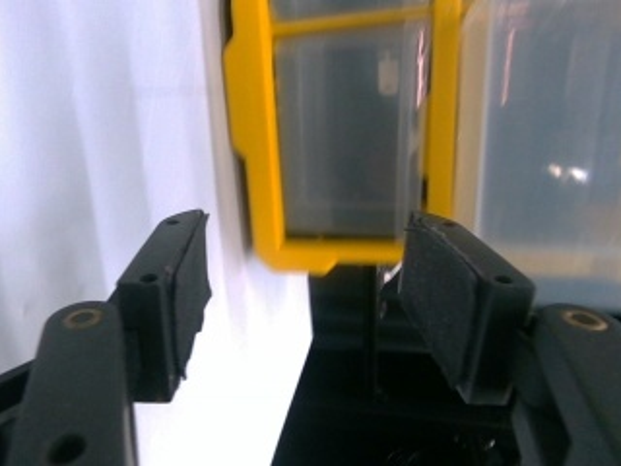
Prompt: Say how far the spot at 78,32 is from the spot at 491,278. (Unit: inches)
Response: Roughly 5 inches.

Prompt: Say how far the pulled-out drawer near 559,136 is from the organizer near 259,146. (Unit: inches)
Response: Roughly 6 inches.

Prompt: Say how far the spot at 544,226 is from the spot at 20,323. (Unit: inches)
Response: Roughly 9 inches.

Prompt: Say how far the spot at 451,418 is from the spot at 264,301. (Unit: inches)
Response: Roughly 39 inches.

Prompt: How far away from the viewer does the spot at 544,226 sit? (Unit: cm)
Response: Roughly 23 centimeters from the viewpoint.

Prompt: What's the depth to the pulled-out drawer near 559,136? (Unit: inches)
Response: The depth is 9 inches.

